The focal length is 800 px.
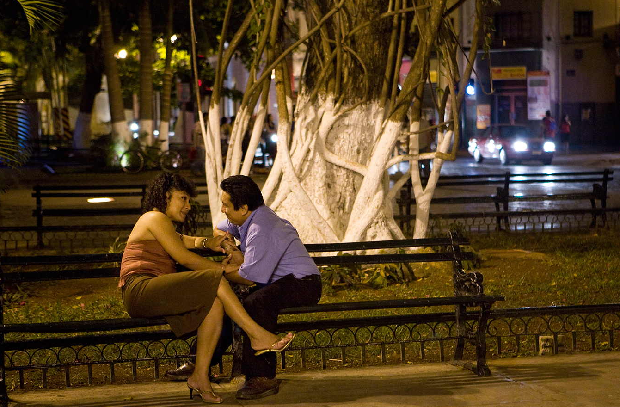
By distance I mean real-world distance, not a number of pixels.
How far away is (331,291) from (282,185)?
1214 millimetres

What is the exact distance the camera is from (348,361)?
5.52 m

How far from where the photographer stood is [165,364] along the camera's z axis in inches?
212

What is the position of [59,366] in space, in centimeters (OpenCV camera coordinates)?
(-153, 100, 488)

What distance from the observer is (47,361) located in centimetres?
527

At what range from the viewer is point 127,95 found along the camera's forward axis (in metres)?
44.8

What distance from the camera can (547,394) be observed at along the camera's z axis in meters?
4.66

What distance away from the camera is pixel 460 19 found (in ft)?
132

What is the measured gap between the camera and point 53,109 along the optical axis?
4924cm

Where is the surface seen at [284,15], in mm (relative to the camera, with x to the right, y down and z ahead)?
(-271, -1965, 8369)

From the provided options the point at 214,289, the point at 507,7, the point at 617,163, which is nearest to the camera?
the point at 214,289

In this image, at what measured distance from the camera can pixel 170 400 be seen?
459 centimetres

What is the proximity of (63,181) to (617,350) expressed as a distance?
62.3ft

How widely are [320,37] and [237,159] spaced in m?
1.48

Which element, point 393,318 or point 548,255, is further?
point 548,255

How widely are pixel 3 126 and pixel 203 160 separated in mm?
18259

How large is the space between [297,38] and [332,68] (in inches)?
127

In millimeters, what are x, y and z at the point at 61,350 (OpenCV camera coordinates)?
(-1755, 1036, 5630)

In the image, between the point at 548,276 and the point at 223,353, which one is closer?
the point at 223,353

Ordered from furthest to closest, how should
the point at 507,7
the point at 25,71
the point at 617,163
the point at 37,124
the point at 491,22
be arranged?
the point at 25,71
the point at 507,7
the point at 37,124
the point at 617,163
the point at 491,22

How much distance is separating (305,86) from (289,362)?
12.0ft

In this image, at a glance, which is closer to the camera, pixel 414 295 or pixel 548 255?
pixel 414 295

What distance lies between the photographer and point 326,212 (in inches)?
319
